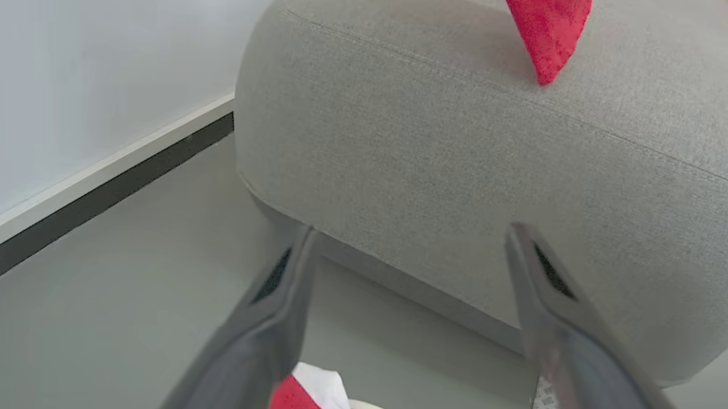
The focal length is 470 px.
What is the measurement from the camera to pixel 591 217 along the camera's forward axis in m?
0.38

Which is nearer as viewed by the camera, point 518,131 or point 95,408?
point 518,131

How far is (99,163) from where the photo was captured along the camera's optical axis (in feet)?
2.08

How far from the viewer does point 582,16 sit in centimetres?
36.4

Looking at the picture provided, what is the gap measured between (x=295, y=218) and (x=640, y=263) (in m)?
0.36

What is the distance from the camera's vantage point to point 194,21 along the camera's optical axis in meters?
0.68

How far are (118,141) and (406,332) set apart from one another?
1.522 feet

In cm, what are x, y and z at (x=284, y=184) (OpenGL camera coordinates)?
(-8.8, 2.3, -52.6)

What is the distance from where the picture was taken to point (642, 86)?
1.266ft

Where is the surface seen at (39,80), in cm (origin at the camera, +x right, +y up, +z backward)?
(-35.1, 13.5, -52.0)

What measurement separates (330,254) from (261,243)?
13.4cm

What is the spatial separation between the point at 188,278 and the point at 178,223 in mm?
100

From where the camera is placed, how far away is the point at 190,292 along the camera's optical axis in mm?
588

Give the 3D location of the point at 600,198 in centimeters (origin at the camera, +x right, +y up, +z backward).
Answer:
(19.5, 0.5, -36.9)

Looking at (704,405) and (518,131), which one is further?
(704,405)

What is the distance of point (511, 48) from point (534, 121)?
77 mm

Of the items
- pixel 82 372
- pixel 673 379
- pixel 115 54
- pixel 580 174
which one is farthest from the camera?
pixel 115 54

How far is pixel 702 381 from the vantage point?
58.7 cm

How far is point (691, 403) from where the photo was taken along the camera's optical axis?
1.834 feet

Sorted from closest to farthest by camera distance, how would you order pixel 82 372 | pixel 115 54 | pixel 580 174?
pixel 580 174, pixel 82 372, pixel 115 54

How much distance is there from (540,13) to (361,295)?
40.4cm

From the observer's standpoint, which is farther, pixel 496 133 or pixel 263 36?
pixel 263 36

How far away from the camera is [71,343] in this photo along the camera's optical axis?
20.42 inches
